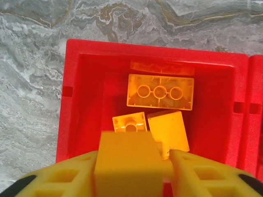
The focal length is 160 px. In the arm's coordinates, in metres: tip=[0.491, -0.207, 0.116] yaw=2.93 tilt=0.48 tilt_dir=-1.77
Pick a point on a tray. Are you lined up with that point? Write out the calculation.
Tray: at (68, 103)
Going straight down, the gripper lands at: (135, 159)
Offset right in the picture ~ -0.044 m
Offset up in the picture ~ 0.034 m
Picture right, in the arm's axes = (cos(yaw), sin(yaw)) = (cos(2.93), sin(2.93)) = (-0.978, 0.210)
Picture up, in the arm's axes = (-sin(yaw), cos(yaw)) = (-0.210, -0.978)
Move = offset right * picture right + offset up * picture up = -0.044 * (-0.978, 0.210) + 0.034 * (-0.210, -0.978) = (0.036, -0.042) m
Target = tip + move = (0.491, -0.207) + (0.036, -0.042) = (0.527, -0.249) m
Distance to move = sqrt(0.036**2 + (-0.042)**2) = 0.055 m
Lined up (within 0.02 m)? 0.055 >= 0.02, so no
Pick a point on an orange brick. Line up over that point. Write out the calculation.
Orange brick: at (123, 149)
Going straight down, the gripper lands at: (135, 159)
Offset right in the picture ~ -0.005 m
Offset up in the picture ~ 0.010 m
Picture right, in the arm's axes = (cos(yaw), sin(yaw)) = (cos(2.93), sin(2.93)) = (-0.978, 0.210)
Picture up, in the arm's axes = (-sin(yaw), cos(yaw)) = (-0.210, -0.978)
Move = offset right * picture right + offset up * picture up = -0.005 * (-0.978, 0.210) + 0.010 * (-0.210, -0.978) = (0.003, -0.011) m
Target = tip + move = (0.491, -0.207) + (0.003, -0.011) = (0.494, -0.218) m
Distance to move = sqrt(0.003**2 + (-0.011)**2) = 0.011 m
Already lined up (within 0.02 m)? 0.011 < 0.02, so yes
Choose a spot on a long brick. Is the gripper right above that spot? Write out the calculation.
Long brick: at (160, 92)
Going straight down, the gripper lands at: (135, 159)
Offset right in the picture ~ 0.024 m
Offset up in the picture ~ 0.043 m
Picture right, in the arm's axes = (cos(yaw), sin(yaw)) = (cos(2.93), sin(2.93)) = (-0.978, 0.210)
Picture up, in the arm's axes = (-sin(yaw), cos(yaw)) = (-0.210, -0.978)
Move = offset right * picture right + offset up * picture up = 0.024 * (-0.978, 0.210) + 0.043 * (-0.210, -0.978) = (-0.033, -0.037) m
Target = tip + move = (0.491, -0.207) + (-0.033, -0.037) = (0.458, -0.244) m
Distance to move = sqrt((-0.033)**2 + (-0.037)**2) = 0.050 m
Lined up (within 0.02 m)? 0.050 >= 0.02, so no
